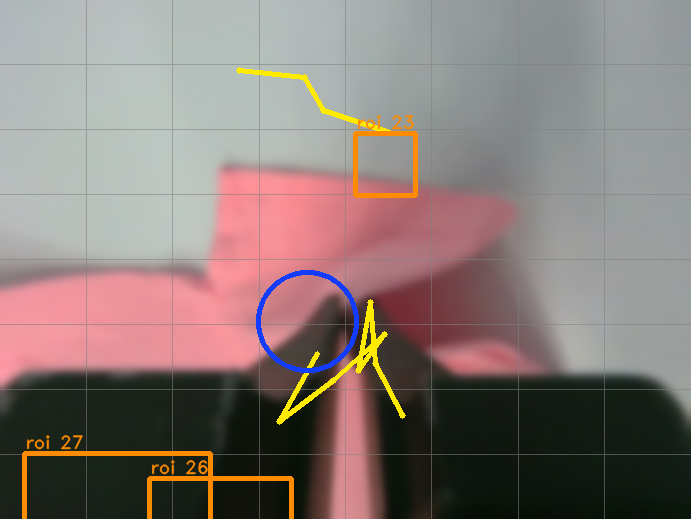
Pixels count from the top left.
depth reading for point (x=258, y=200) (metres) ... 0.239
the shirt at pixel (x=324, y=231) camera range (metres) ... 0.225
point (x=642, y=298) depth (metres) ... 0.168
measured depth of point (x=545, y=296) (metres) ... 0.185
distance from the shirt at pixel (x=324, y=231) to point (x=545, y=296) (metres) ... 0.112
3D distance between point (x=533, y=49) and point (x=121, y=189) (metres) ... 0.275
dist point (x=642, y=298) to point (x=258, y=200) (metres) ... 0.191
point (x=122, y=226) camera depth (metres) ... 0.312
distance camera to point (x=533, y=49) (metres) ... 0.162
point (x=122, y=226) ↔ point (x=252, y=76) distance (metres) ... 0.163
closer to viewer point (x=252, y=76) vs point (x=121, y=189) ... point (x=252, y=76)
